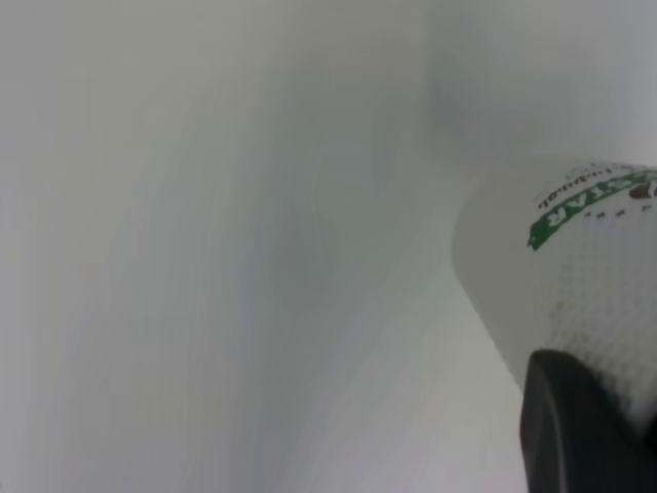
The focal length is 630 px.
1. What depth does the camera see the surface at 114,270 at? [centimeters] Digits only.
32.7
2. How far into the scene is the surface at 100,400, counting from the camera? [centimeters] Digits only.
33.8
3. The surface at 381,124 is how far from the camera? [centimeters] Digits only.
29.9
4. If I'm looking through this camera, how far away is the surface at 443,471? [centimeters] Digits only.
32.2
5. Between the surface at 100,400 and the surface at 201,343, how far is it? [centimeters] Digits only.
6.5
6. At what distance from the camera does the surface at 201,343 appear? [centimeters] Digits only.
32.7
7. please estimate depth for the surface at 379,182
[centimeters] Digits only.
30.3
